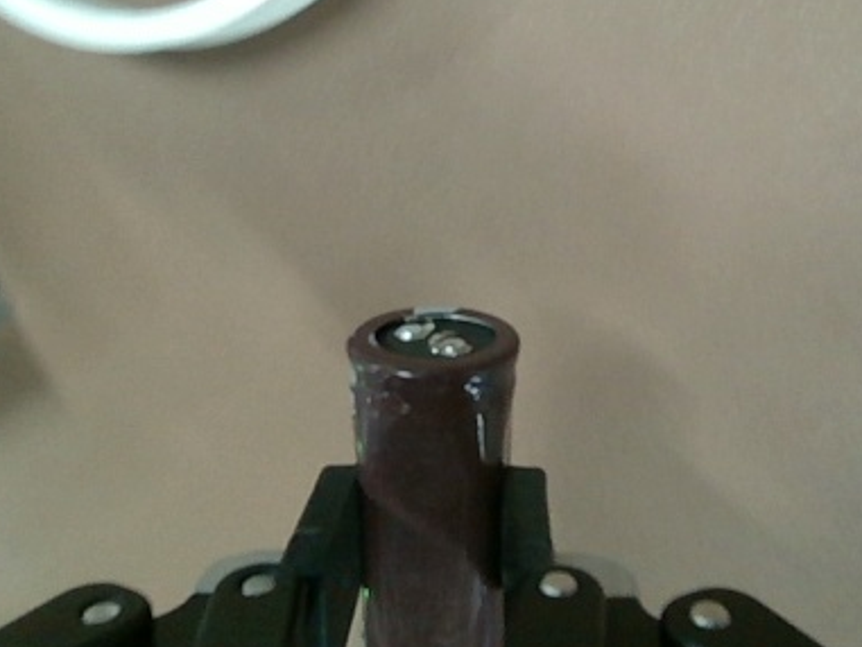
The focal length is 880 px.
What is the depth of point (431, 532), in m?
0.15
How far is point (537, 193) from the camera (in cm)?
21.2
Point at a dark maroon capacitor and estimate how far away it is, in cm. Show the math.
Pixel: (435, 372)
Endpoints: (365, 497), (498, 497)
Size in pixels = 498 − 365 = 133 px
True size ≈ 2.3 cm
Distance from the camera = focal length × true size / size in pixels = 880 × 2.3 / 133 = 15.2 cm
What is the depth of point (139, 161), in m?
0.25
